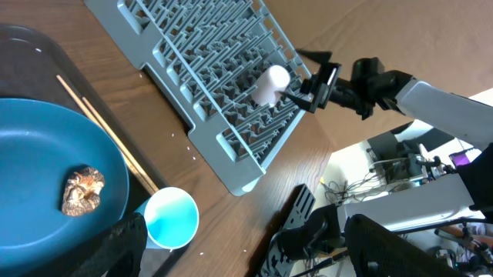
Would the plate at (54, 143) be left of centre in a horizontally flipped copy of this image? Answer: no
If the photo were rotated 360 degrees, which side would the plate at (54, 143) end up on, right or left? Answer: left
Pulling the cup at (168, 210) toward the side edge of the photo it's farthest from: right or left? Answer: right
